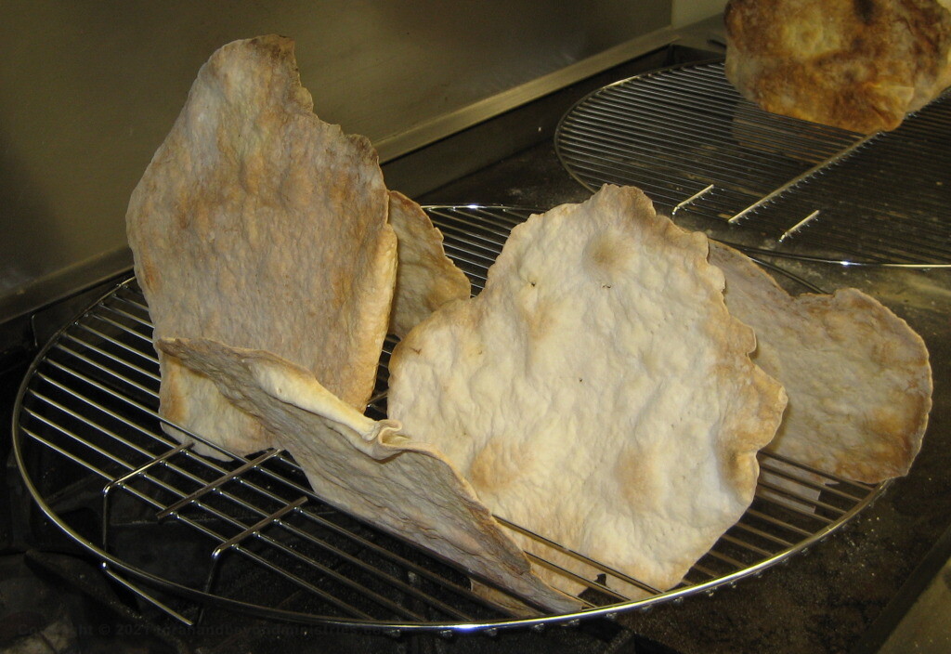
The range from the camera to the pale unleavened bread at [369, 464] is 472 millimetres.
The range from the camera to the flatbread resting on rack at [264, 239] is 576 millimetres.
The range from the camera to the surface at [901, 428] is 522 millimetres.
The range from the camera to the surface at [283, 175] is 569 millimetres.
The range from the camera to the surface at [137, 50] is 700 millimetres.
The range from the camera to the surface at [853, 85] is 798 millimetres.
